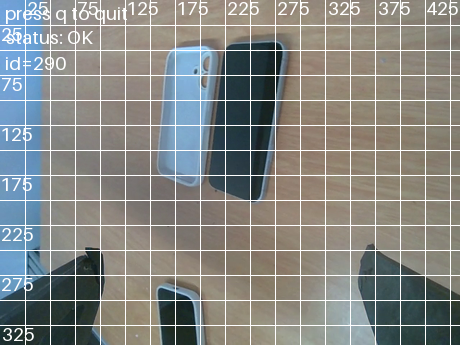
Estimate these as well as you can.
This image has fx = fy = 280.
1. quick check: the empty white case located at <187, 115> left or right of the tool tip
left
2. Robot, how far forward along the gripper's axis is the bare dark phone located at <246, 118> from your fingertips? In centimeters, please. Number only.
19.1
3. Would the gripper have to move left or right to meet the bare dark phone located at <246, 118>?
right
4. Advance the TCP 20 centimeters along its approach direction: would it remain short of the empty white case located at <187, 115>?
Yes
